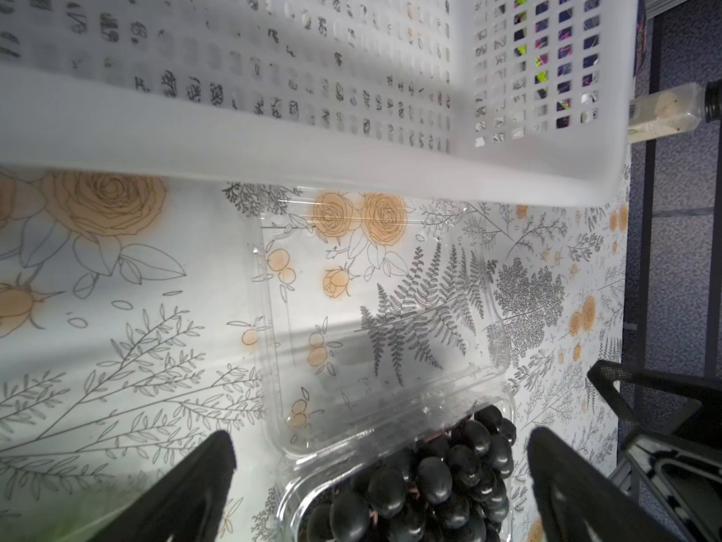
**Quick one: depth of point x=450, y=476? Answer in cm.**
15.3

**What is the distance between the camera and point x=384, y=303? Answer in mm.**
217

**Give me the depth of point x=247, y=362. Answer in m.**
0.169

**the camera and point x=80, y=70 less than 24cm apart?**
yes

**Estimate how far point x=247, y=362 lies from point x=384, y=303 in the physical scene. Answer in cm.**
9.6

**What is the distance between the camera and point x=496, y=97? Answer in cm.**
22.0

